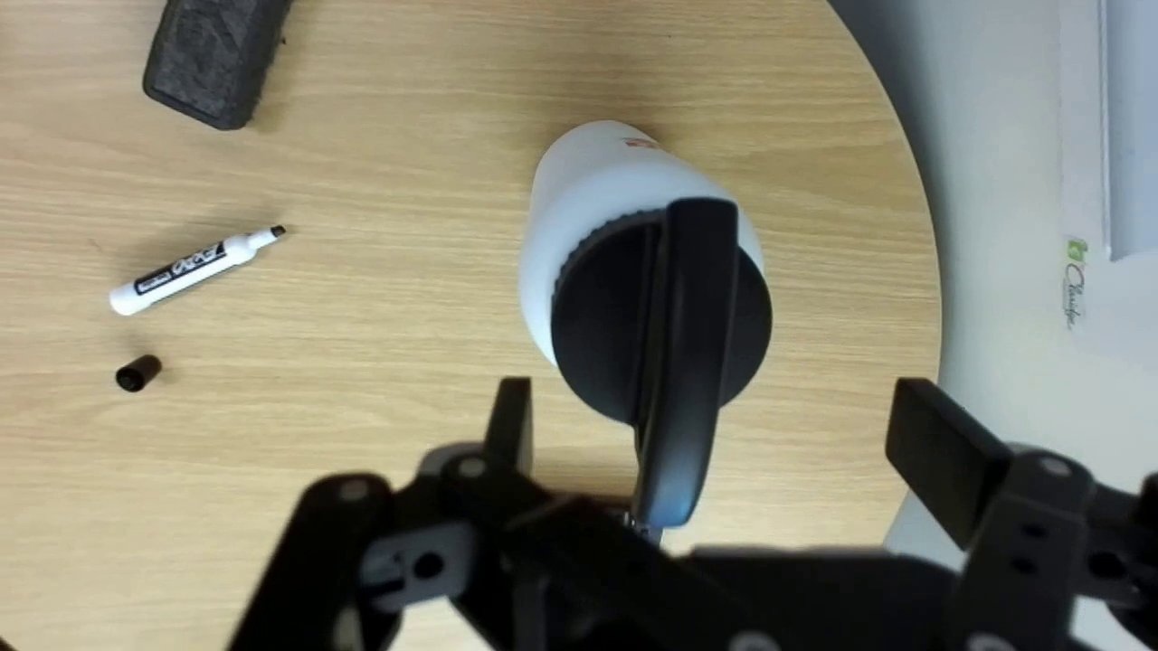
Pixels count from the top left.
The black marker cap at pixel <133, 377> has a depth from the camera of 42.8 cm.
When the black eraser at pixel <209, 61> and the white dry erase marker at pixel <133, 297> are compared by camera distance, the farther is the white dry erase marker.
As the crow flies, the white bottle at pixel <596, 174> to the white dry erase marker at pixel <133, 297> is 34.4 cm.
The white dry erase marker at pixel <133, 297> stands 1.9 cm high.
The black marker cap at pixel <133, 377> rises 2.7 cm from the table.
